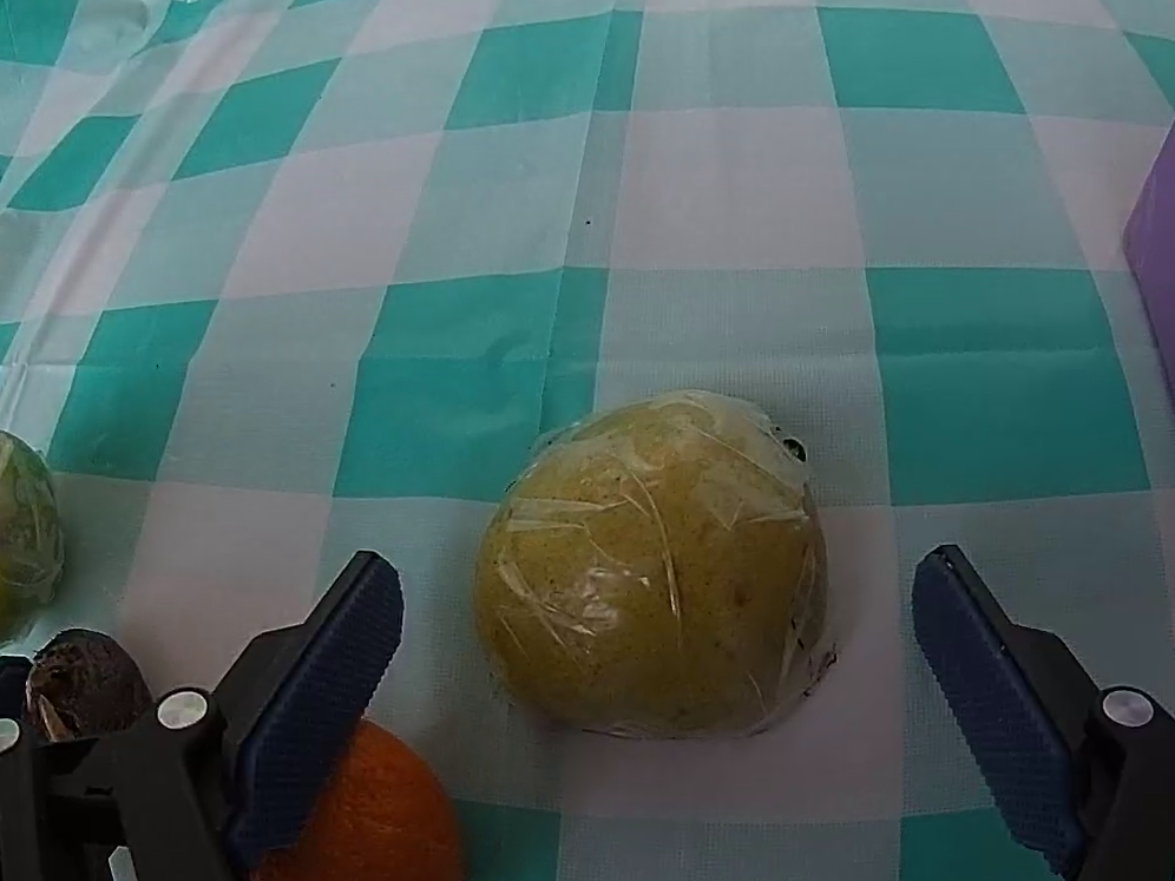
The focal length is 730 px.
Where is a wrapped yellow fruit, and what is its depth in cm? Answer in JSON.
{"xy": [652, 613], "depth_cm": 9.8}
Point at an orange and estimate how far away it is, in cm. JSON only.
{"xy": [375, 860], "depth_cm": 7.6}
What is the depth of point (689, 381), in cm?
14.5
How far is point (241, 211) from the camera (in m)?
0.195
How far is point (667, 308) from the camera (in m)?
0.156
